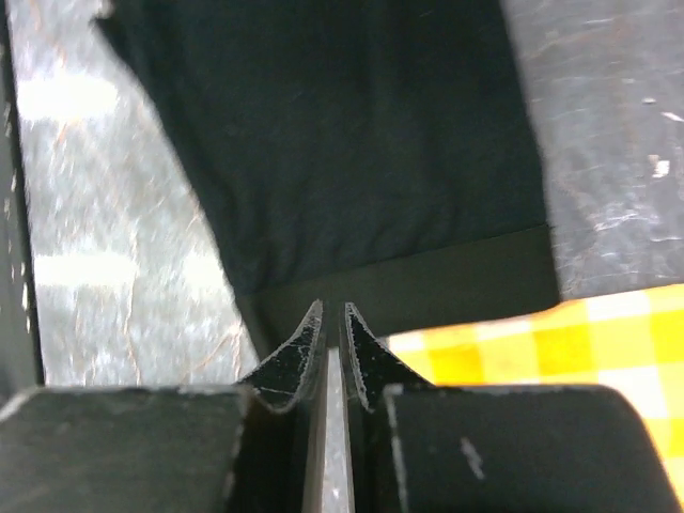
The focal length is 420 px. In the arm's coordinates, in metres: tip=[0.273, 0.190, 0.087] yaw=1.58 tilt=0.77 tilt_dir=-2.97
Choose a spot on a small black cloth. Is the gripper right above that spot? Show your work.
Small black cloth: pixel (353, 138)
Spot straight below the gripper: (358, 282)
Offset right in the picture ~ -0.001 m
Offset up in the picture ~ 0.074 m
Picture right, in the arm's axes = (cos(yaw), sin(yaw)) = (cos(1.58), sin(1.58)) = (-0.009, 1.000)
Picture up, in the arm's axes = (-sin(yaw), cos(yaw)) = (-1.000, -0.009)
Move = offset right * picture right + offset up * picture up = -0.001 * (-0.009, 1.000) + 0.074 * (-1.000, -0.009) = (-0.074, -0.002) m
Goal = tip + move = (0.273, 0.190) + (-0.074, -0.002) = (0.199, 0.188) m
Distance to move = sqrt((-0.074)**2 + (-0.002)**2) = 0.074 m
Lined up (within 0.02 m)? 0.074 >= 0.02, so no
